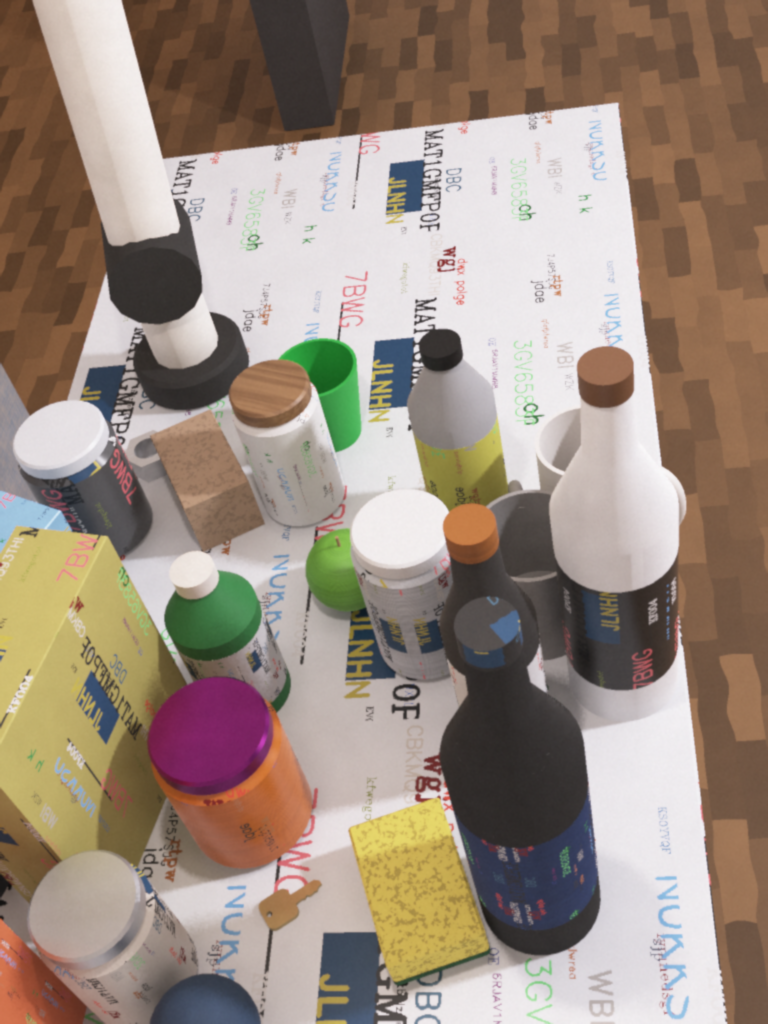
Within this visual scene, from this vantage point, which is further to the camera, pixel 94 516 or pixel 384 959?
pixel 94 516

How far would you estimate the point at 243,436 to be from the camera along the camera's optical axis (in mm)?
962

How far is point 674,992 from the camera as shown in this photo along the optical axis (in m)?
0.746

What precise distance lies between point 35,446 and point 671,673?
0.506m

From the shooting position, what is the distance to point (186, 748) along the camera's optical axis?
2.552 feet

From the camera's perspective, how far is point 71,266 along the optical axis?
2.406m

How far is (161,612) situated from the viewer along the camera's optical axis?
1.002 meters

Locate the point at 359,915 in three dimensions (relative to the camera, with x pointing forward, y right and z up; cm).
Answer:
(81.1, -1.6, -26.0)

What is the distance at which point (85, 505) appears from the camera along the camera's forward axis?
0.988m

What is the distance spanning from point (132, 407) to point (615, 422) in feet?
1.989

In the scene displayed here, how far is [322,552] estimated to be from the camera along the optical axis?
0.938m

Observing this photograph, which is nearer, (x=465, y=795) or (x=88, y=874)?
(x=465, y=795)

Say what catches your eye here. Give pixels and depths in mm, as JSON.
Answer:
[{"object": "jar", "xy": [286, 442], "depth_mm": 954}]

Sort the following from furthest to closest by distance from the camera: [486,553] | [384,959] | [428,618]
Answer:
[428,618], [384,959], [486,553]

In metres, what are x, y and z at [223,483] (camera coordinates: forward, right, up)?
(1.004, -0.128, 0.023)

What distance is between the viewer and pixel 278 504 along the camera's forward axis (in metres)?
1.011

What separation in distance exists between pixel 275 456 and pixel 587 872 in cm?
40.0

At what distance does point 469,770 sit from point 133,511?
0.483m
